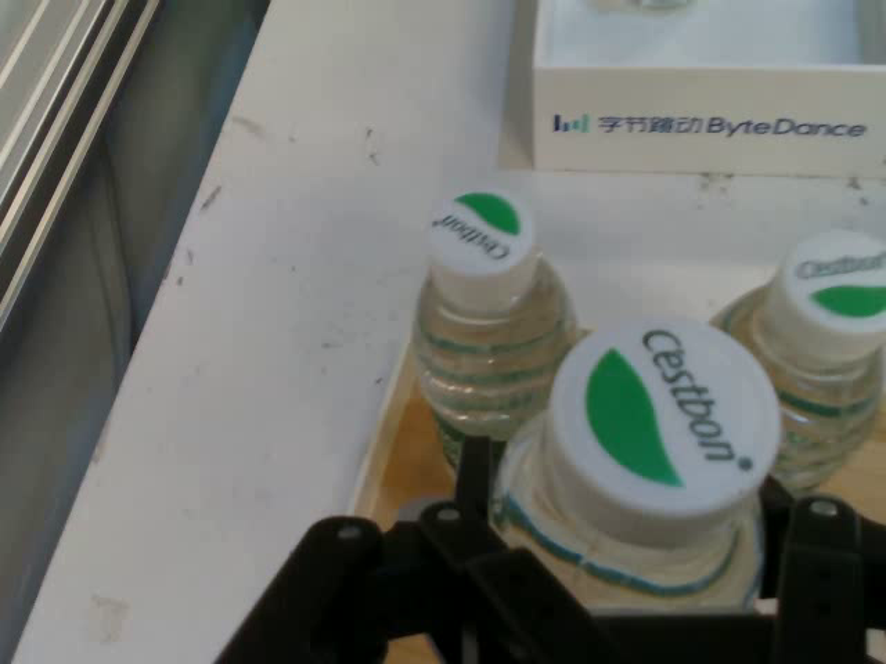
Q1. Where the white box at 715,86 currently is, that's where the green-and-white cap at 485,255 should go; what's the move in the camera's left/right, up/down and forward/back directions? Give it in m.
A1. 0.117 meters right, 0.095 meters up and 0.171 meters forward

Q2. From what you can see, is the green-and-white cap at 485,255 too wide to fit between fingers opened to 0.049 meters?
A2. no

